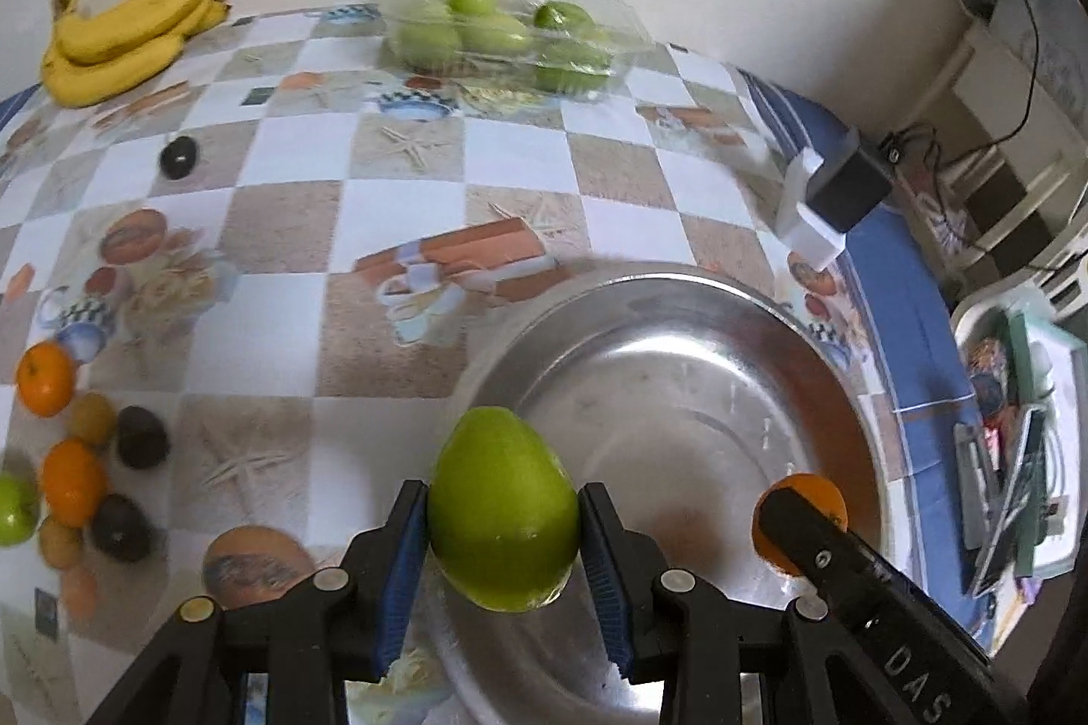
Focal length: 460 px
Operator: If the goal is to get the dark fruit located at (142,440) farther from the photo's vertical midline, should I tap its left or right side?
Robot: Right
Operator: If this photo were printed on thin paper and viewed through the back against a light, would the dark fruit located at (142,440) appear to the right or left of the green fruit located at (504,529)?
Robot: Right
